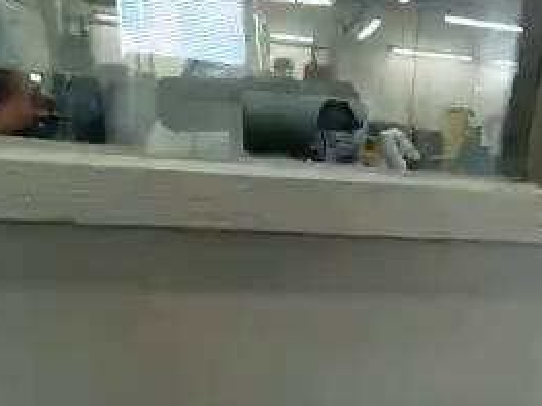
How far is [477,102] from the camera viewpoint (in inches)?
8.04

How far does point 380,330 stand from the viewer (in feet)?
0.669

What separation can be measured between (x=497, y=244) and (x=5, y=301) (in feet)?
0.638

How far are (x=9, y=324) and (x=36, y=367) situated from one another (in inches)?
0.77

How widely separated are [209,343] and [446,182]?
0.379 feet

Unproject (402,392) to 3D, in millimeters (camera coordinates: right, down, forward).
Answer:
(59, 85, 208)

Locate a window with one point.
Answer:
(128, 1)

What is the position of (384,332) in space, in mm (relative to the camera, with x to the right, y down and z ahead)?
(48, 55, 204)

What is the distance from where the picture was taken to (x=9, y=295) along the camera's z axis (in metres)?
0.203

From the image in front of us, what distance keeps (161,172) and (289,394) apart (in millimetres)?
104

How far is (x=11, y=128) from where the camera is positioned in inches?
8.30

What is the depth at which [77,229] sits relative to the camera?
200mm

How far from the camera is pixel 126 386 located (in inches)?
8.18

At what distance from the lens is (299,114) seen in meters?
0.209

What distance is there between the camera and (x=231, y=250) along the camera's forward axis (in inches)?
7.89
